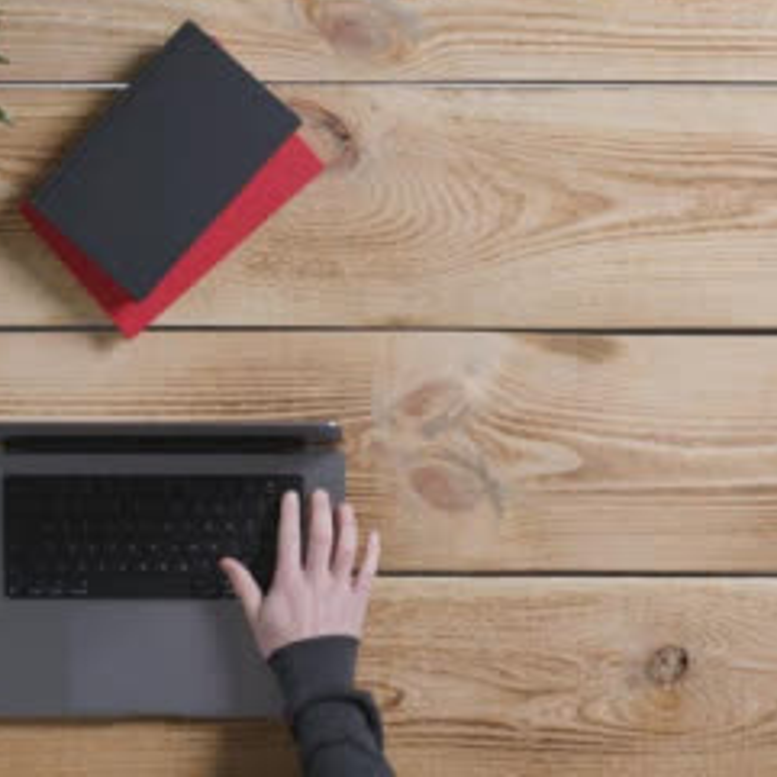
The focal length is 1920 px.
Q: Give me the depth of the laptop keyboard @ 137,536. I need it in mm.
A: 1750 mm
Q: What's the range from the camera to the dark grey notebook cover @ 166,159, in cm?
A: 174.2 cm
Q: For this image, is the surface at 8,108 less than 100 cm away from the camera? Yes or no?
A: no
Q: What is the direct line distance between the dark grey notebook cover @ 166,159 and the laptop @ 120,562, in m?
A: 0.370 m
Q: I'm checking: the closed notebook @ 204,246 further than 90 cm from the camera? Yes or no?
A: yes
